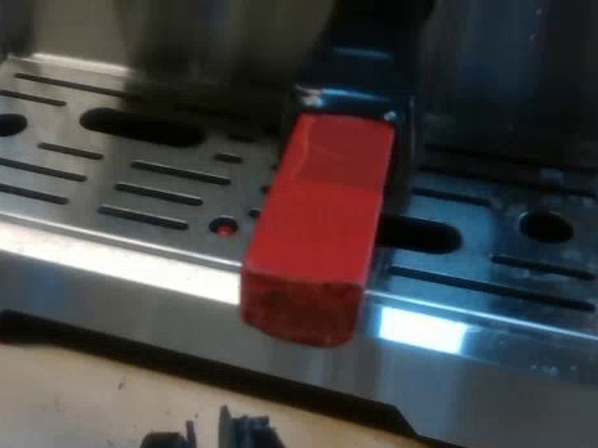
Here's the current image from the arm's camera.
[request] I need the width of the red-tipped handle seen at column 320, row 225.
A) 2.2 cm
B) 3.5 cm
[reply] A
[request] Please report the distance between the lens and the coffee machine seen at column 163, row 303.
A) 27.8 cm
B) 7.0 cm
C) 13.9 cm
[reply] A
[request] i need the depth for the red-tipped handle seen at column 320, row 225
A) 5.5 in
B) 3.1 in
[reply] A
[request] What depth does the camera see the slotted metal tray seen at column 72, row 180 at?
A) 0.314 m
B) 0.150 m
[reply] A
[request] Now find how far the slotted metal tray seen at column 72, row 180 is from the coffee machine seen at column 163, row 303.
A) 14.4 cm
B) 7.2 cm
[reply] B
